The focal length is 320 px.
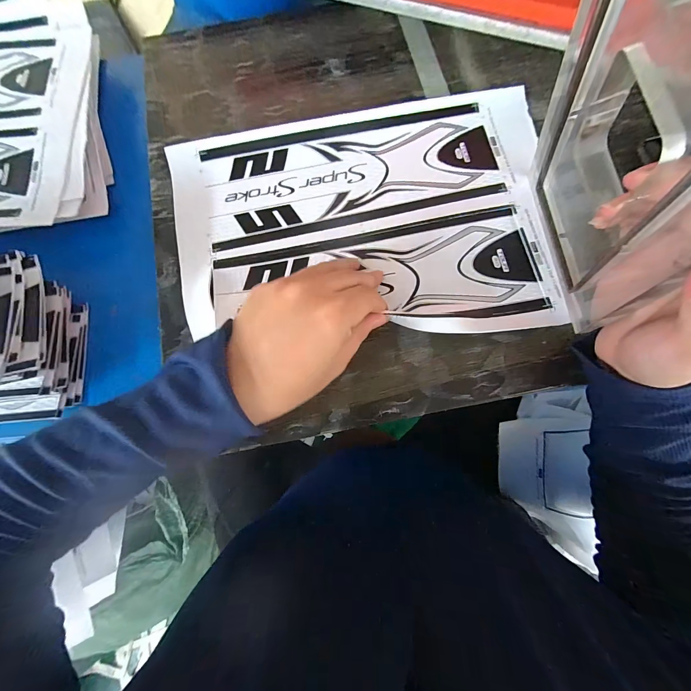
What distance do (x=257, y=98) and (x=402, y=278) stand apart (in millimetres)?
245

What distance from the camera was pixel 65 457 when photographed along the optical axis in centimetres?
17.8

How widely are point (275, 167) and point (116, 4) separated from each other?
0.862 meters

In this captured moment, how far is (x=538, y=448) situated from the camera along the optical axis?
435 mm

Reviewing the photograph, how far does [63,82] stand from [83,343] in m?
0.267

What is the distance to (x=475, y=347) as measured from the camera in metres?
0.258

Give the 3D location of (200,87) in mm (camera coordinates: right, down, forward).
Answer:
(-151, -269, 329)

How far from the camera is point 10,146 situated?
0.304 meters

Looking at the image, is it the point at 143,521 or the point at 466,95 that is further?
the point at 143,521

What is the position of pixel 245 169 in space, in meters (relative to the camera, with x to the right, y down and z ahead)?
(-0.095, -0.167, 0.299)

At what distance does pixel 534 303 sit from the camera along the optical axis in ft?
0.853

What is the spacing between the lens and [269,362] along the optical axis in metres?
0.181

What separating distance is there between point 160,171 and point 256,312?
0.725 feet

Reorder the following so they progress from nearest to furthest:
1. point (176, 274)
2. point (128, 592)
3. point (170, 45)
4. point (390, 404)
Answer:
point (390, 404) < point (176, 274) < point (170, 45) < point (128, 592)

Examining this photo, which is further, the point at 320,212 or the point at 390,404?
the point at 320,212

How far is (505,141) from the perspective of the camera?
11.70 inches

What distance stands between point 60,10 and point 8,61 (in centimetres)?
7.9

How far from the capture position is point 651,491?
0.235 meters

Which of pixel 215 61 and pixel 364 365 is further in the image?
pixel 215 61

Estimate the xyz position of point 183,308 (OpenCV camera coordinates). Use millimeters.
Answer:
(-139, -32, 270)

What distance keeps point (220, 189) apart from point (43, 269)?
16.4cm

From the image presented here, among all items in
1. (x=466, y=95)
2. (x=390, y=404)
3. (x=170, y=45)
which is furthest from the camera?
(x=170, y=45)

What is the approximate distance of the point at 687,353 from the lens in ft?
0.502
